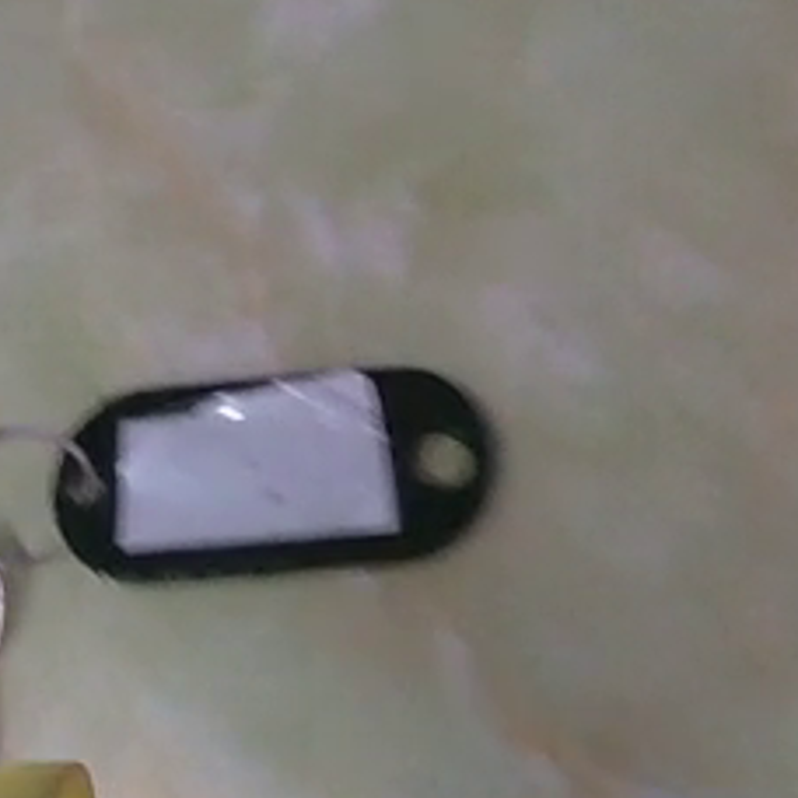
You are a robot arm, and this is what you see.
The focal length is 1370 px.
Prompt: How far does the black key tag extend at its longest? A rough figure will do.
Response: ~5 cm

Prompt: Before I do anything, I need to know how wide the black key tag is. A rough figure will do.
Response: ~2 cm

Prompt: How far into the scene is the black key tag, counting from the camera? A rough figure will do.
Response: ~15 cm

